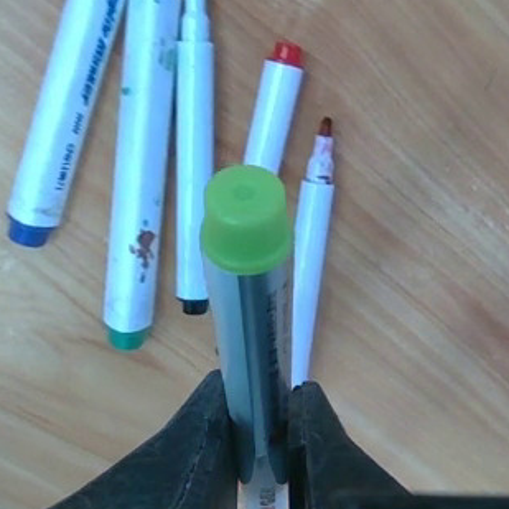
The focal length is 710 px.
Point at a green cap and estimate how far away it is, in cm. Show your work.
Location: (249, 234)
Opposite edges: (247, 167), (247, 274)
Apparent size = 274 - 167 = 107 px
Real size: about 1.4 cm
Distance = focal length * real size / apparent size = 710 * 1.4 / 107 = 9.3 cm
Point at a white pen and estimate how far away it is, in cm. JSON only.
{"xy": [195, 38], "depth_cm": 17.3}
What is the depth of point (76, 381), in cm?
20.5
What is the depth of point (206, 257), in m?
0.09
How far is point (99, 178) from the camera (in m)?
0.19
